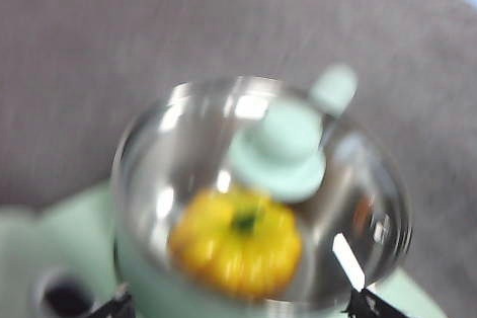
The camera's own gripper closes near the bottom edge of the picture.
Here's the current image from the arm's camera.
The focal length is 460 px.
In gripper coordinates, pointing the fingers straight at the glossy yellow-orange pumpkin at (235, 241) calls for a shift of 1 cm to the left and 4 cm down.
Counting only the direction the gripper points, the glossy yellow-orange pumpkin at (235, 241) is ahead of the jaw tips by 11 cm.
